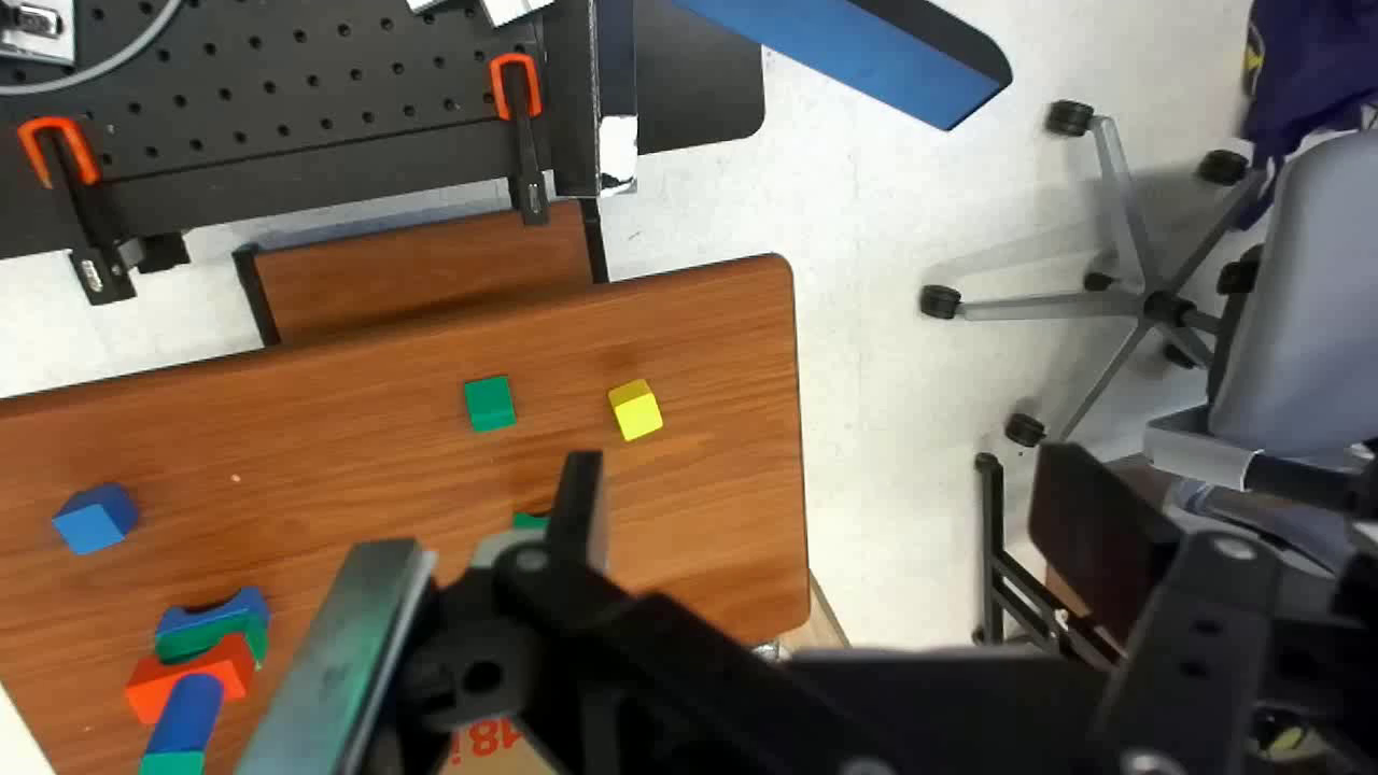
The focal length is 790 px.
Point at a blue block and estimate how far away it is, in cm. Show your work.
Pixel: (98, 518)
Opposite edges: (80, 493), (114, 544)
Size in pixels = √((114 - 80)² + (544 - 493)²) = 61 px
Real size ≈ 3.9 cm
Distance from the camera = focal length × real size / size in pixels = 790 × 3.9 / 61 = 50.5 cm
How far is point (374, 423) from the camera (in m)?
0.54
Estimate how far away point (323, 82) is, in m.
0.48
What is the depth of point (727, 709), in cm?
7.8
